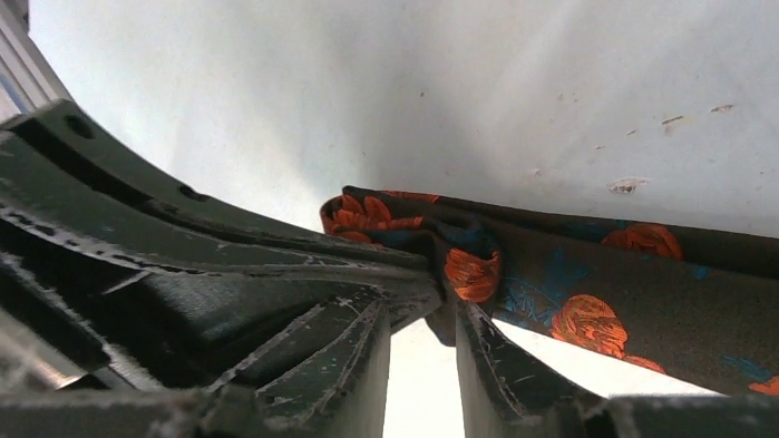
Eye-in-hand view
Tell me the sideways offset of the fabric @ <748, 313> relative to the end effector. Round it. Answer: 8 centimetres right
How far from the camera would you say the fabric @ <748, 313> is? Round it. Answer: 12 centimetres
